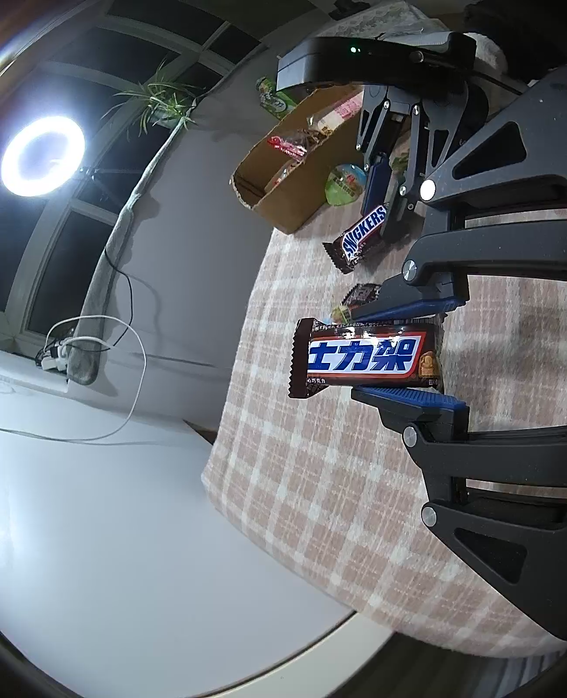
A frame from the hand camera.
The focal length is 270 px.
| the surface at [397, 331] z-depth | 0.10 m |
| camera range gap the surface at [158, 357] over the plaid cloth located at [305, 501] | 0.41 m |
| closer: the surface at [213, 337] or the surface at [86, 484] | The surface at [86, 484] |
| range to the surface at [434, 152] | 0.10 m |
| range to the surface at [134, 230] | 0.52 m |
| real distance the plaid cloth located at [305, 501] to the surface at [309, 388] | 0.13 m |
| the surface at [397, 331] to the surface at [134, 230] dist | 0.66 m |
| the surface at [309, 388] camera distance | 0.13 m |
